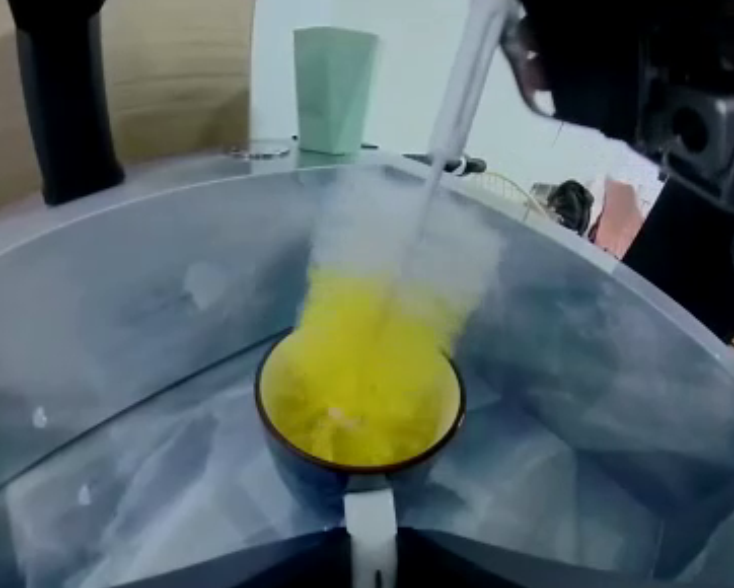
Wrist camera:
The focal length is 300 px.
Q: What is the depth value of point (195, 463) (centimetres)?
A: 15.0
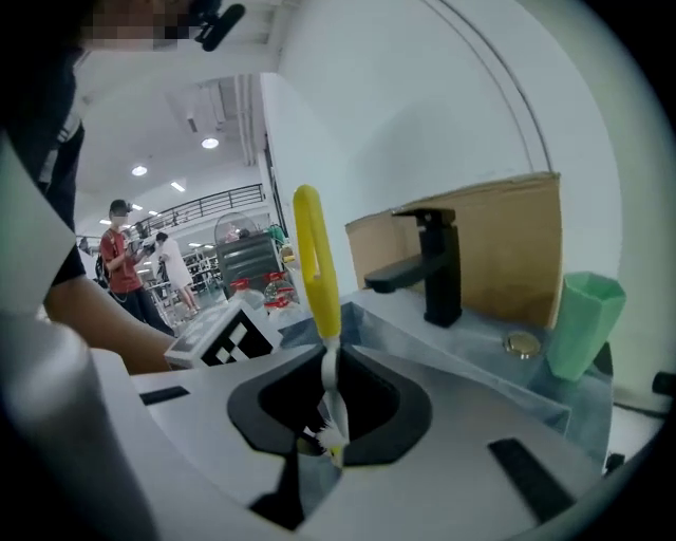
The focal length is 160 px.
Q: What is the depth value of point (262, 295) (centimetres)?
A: 107.7
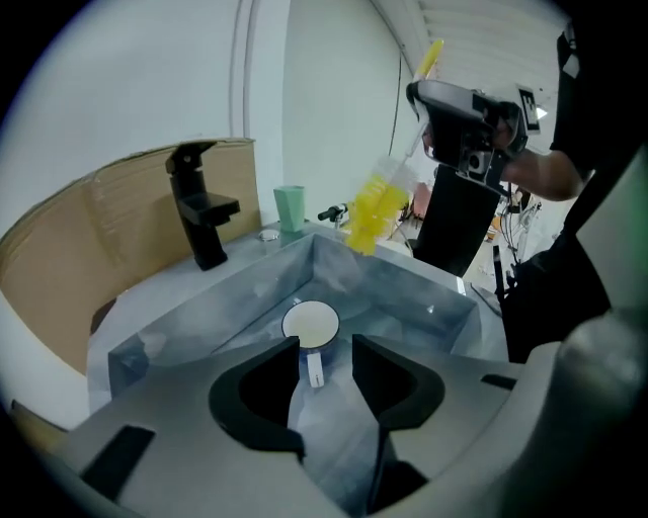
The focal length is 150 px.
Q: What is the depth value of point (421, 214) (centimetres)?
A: 217.0
